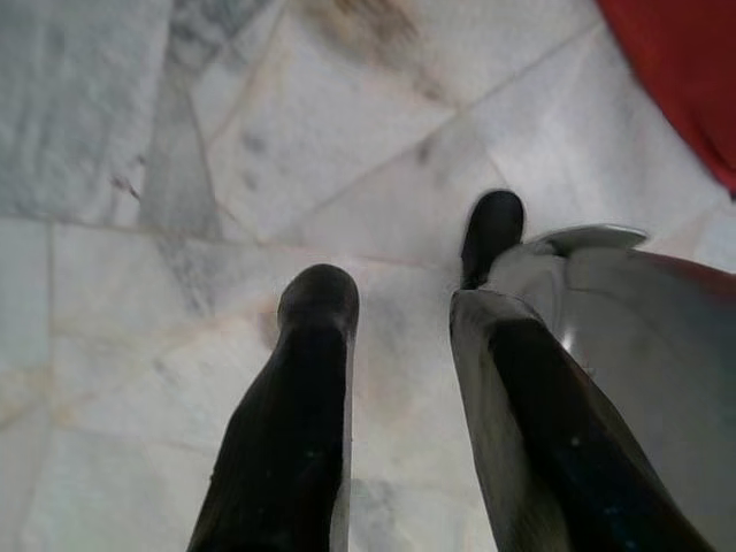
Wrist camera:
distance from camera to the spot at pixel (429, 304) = 0.603 metres
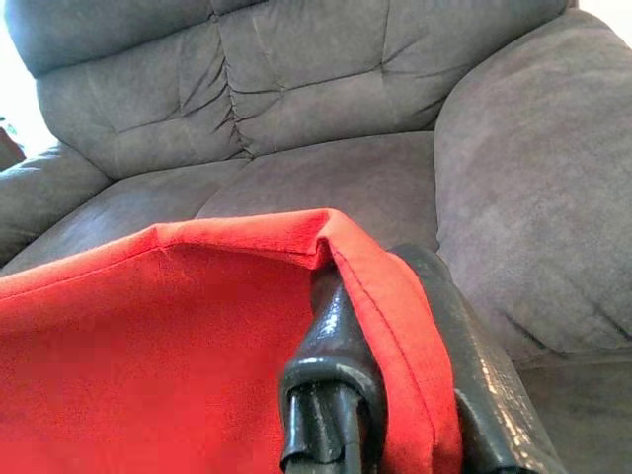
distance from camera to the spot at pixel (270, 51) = 0.846 metres
